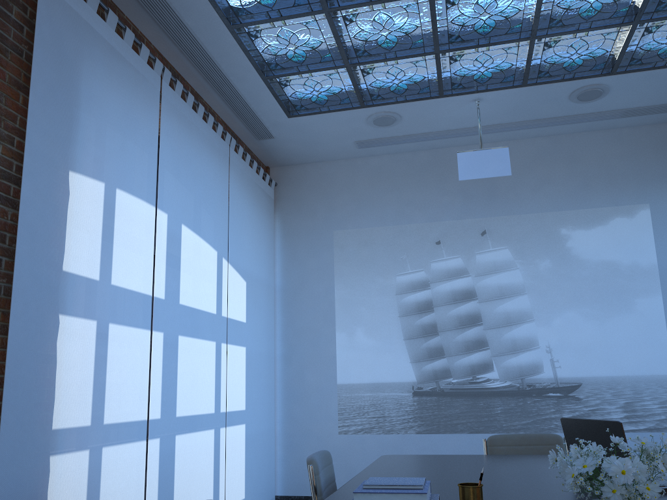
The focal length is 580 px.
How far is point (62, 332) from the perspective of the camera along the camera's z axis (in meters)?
3.22

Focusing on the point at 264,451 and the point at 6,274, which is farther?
the point at 264,451

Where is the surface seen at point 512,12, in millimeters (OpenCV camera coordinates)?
(1361, -1980, 4376)

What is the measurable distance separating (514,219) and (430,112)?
156cm

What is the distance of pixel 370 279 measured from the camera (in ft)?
22.0

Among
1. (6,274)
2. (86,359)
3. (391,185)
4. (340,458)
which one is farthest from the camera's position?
(391,185)

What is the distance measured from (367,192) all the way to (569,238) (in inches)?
91.5

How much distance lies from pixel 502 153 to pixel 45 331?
4.08 m

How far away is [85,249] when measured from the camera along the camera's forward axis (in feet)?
11.4

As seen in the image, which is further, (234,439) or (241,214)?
(241,214)

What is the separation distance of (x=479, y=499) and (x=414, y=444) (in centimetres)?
431

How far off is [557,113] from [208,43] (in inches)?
142

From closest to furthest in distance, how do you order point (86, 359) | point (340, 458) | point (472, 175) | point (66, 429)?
1. point (66, 429)
2. point (86, 359)
3. point (472, 175)
4. point (340, 458)

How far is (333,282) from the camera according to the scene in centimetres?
679

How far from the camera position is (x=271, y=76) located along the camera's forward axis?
5.17 metres

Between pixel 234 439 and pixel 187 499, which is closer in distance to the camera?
pixel 187 499

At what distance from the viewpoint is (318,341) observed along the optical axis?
6693 mm

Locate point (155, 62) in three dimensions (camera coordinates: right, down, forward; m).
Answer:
(-1.38, -1.63, 4.46)

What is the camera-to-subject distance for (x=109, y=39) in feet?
12.7

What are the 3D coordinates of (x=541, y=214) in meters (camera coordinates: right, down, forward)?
(2.30, -0.65, 6.39)

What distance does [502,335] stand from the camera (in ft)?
20.5

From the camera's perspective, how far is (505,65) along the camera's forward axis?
5.10 meters

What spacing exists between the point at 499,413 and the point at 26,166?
500cm
